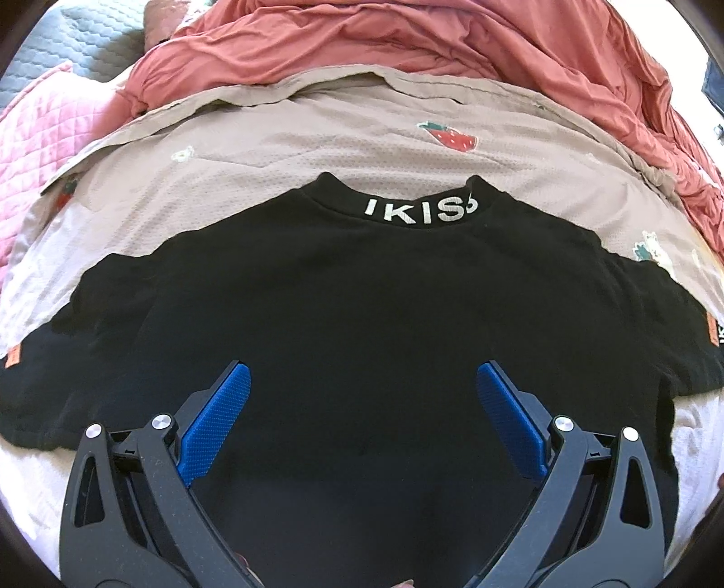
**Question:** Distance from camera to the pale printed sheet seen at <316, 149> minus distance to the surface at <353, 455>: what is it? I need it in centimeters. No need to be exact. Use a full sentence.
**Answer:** Measured from the camera, the pale printed sheet seen at <316, 149> sits behind the surface at <353, 455> by 13 cm.

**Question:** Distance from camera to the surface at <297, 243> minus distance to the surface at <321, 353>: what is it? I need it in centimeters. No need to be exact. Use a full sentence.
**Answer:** Measured from the camera, the surface at <297, 243> sits behind the surface at <321, 353> by 4 cm.

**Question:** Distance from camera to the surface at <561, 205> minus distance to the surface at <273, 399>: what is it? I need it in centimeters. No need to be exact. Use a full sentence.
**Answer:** Measured from the camera, the surface at <561, 205> sits behind the surface at <273, 399> by 9 cm.

